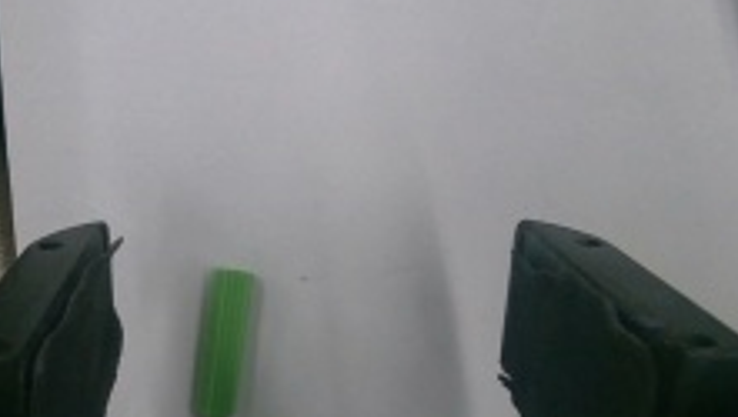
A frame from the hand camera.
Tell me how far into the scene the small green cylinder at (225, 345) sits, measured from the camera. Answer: around 11.7 cm
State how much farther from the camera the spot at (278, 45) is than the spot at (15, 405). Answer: around 6.8 cm
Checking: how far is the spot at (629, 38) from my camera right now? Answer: around 13.4 cm
